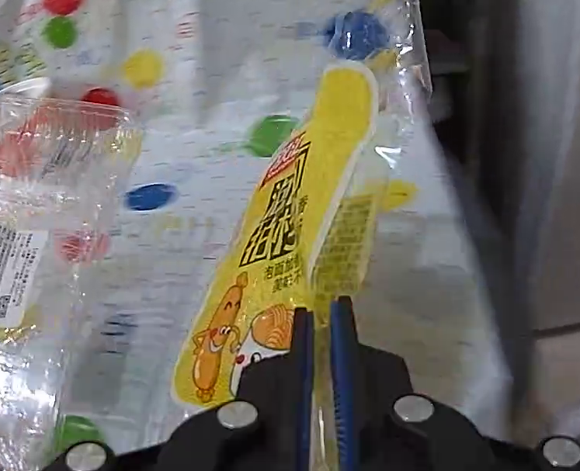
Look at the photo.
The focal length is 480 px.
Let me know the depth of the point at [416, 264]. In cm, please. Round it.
26 cm
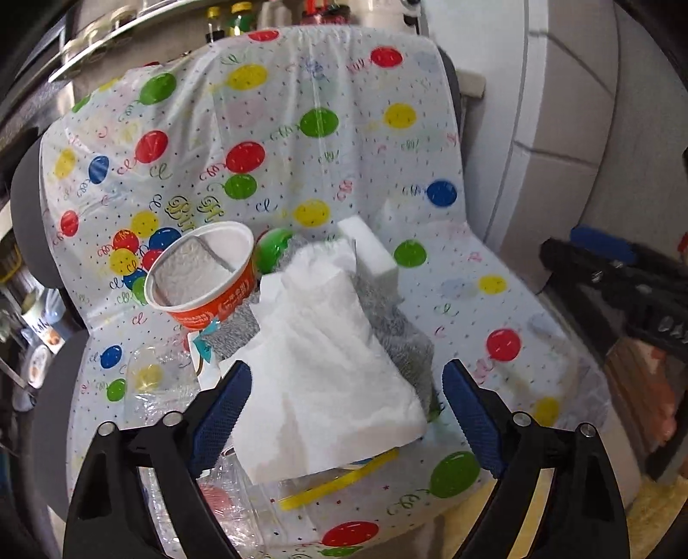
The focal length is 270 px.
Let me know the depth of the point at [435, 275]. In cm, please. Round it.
35 cm
